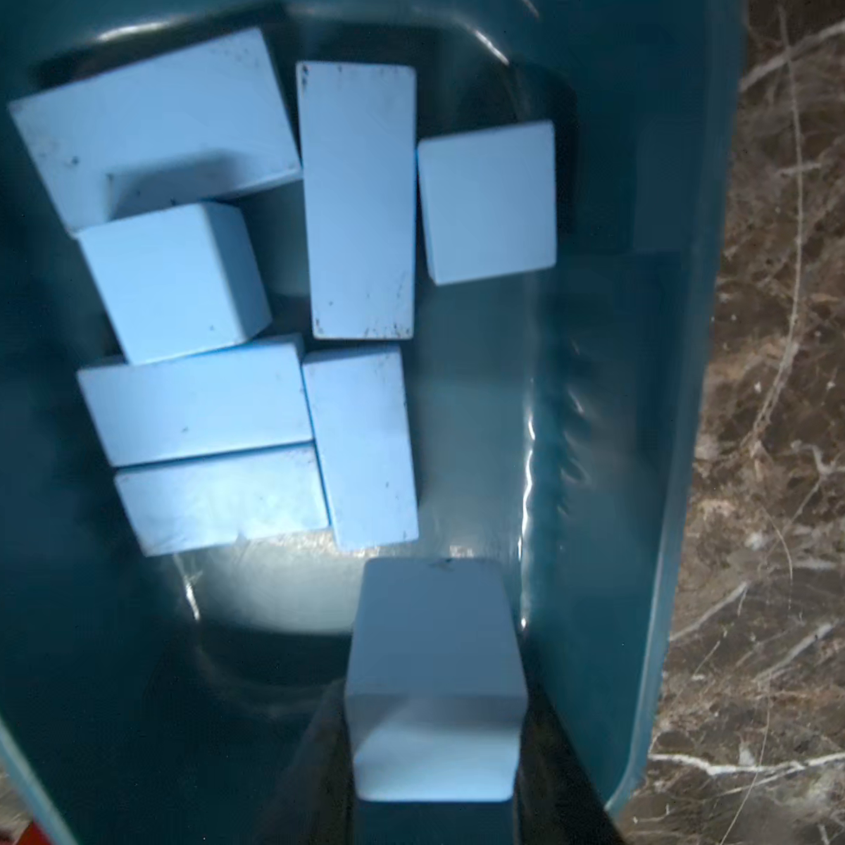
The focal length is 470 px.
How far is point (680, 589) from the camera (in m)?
0.20
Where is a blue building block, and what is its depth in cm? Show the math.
Position in the image: (486, 174)
Opposite edges: (422, 210), (555, 196)
Span in the image = √((555 − 422)² + (210 − 196)²) = 134 px
Physical span ≈ 3.1 cm
Distance from the camera = focal length × physical span / span in the image = 470 × 3.1 / 134 = 10.9 cm
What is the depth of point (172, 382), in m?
0.13
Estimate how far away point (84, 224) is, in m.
0.12
